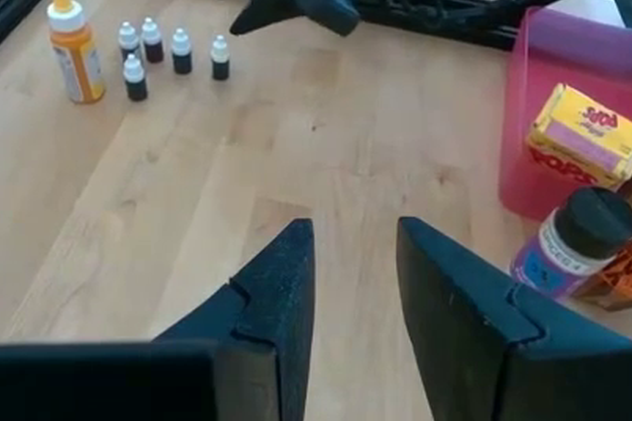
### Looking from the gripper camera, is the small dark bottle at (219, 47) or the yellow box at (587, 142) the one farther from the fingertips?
The small dark bottle

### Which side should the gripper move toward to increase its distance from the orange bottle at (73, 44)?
Right

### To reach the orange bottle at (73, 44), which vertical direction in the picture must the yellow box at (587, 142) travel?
Up

